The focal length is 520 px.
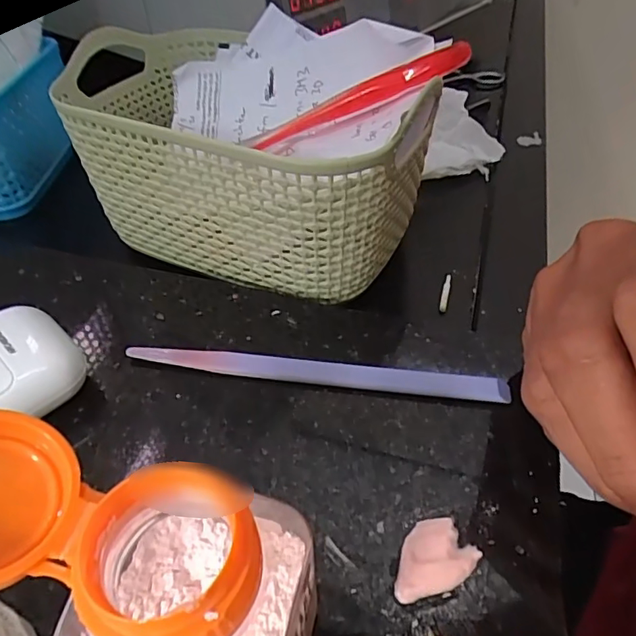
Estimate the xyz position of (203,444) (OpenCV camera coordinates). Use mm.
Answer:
(-38, 42, 173)

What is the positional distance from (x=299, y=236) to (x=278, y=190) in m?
0.022

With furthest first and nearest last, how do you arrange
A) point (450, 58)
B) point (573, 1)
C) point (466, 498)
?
point (573, 1)
point (450, 58)
point (466, 498)

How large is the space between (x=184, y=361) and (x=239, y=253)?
0.196 ft

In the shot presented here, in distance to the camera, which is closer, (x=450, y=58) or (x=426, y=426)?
(x=426, y=426)

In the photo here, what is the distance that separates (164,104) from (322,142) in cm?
12.7

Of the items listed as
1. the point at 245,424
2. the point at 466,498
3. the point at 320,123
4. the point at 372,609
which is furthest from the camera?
the point at 320,123

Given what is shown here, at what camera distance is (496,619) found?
0.438 ft

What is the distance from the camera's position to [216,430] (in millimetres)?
176

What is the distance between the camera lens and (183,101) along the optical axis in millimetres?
276

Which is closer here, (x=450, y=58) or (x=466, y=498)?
(x=466, y=498)

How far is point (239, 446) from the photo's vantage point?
0.563ft

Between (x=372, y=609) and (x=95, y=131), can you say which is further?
(x=95, y=131)

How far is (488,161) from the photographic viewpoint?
33.1 cm

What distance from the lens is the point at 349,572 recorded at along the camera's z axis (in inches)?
5.60

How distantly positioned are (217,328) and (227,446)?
0.056 metres

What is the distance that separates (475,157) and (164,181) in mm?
202

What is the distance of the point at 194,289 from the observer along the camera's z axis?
22.5cm

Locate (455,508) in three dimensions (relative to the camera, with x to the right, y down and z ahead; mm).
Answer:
(41, 57, 155)

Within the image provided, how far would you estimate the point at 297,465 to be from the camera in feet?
0.546

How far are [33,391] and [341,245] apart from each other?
0.122 metres

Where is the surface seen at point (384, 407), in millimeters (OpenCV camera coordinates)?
(23, 31, 181)

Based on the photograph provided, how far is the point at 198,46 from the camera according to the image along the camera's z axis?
0.300 metres
